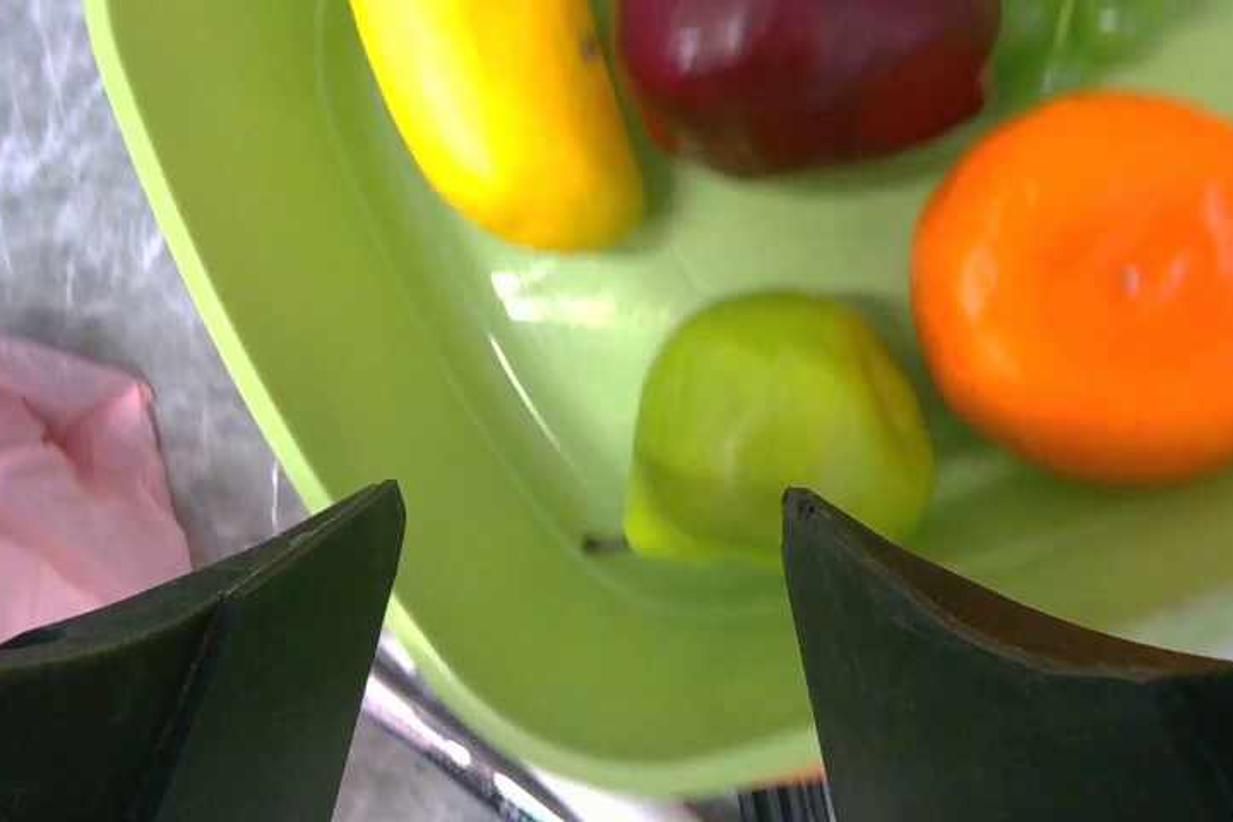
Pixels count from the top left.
toward the dark maroon fruit located at (798, 62), the camera-relative depth direction for the green tub located at (389, 343): closer
The direction the green tub located at (389, 343) must move sideways to be horizontally centred in the image is right.
In this photo, the way the green pear must go, left or right, to reach the orange fruit located at (1127, 283) is right.
Toward the orange fruit located at (1127, 283), the yellow mango must move in the image in this vertical direction: down.
Compared with the yellow mango, the dark maroon fruit located at (798, 62) sits to the right in the photo.
The vertical direction in the picture that takes the green tub located at (389, 343) to the yellow mango is up.
Looking at the image, the dark maroon fruit located at (798, 62) is positioned relative to the orange fruit located at (1127, 283) in this vertical direction: up.
